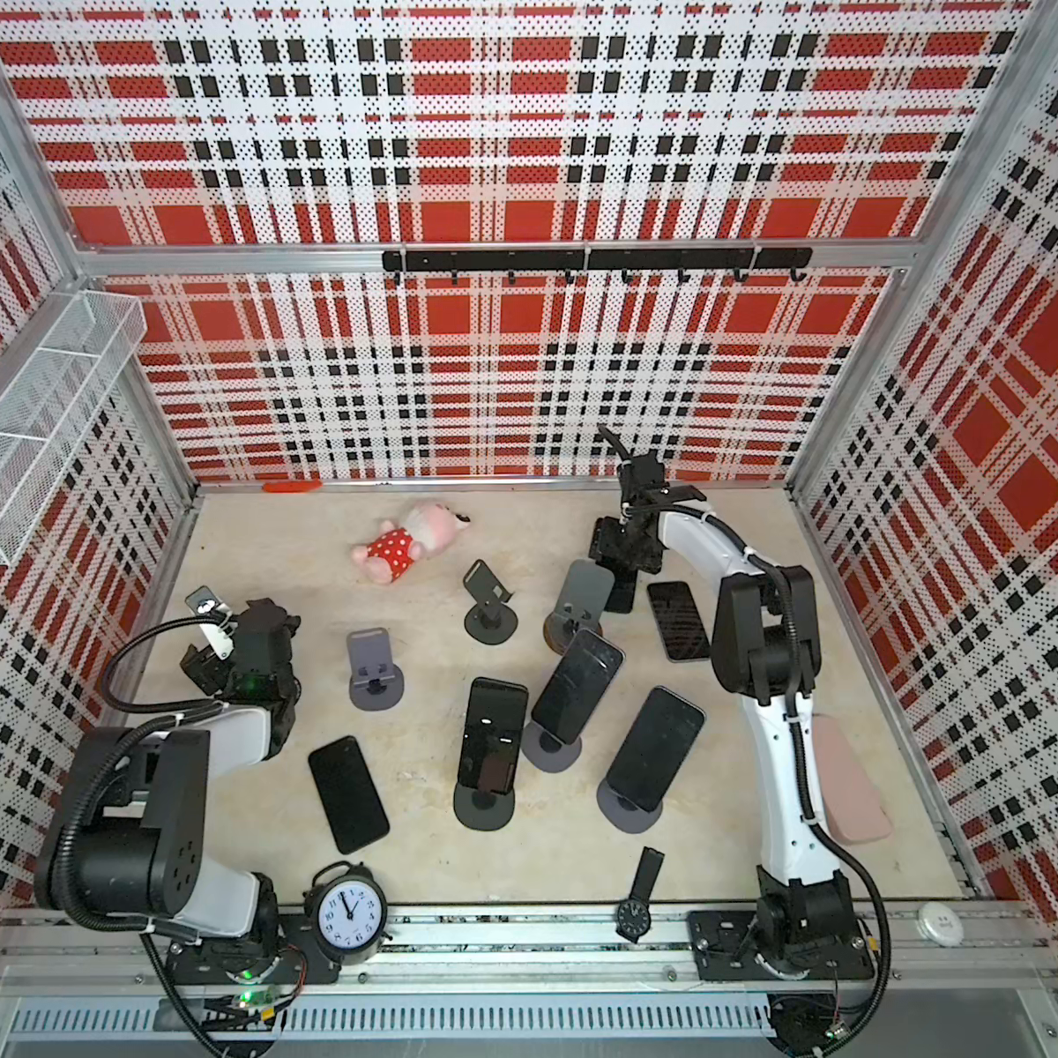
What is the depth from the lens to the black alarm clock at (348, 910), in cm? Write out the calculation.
Opposite edges: (309, 925), (387, 896)
True span ≈ 9.0 cm
Span in pixels = √((387 − 309)² + (925 − 896)²) = 83 px
Focal length ≈ 650 px
Distance from the camera = focal length × true span / span in pixels = 650 × 9.0 / 83 = 70.5 cm
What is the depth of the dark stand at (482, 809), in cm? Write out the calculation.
Opposite edges: (450, 804), (515, 814)
True span ≈ 8.6 cm
Span in pixels = √((515 − 450)² + (814 − 804)²) = 66 px
Distance from the camera = focal length × true span / span in pixels = 650 × 8.6 / 66 = 84.7 cm
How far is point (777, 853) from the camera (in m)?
0.664
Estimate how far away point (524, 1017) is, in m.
0.711
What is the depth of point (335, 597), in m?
1.079
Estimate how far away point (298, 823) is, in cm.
85.0
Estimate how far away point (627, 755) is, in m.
0.809
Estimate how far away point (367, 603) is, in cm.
106.6
